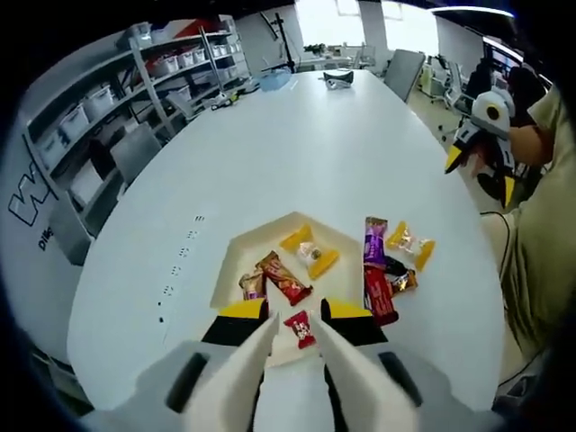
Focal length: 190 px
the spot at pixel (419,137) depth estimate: 42 centimetres
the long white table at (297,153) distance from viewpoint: 45 centimetres
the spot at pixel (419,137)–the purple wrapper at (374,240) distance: 40 centimetres
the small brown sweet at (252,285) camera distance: 24 centimetres
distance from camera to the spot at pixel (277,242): 29 centimetres
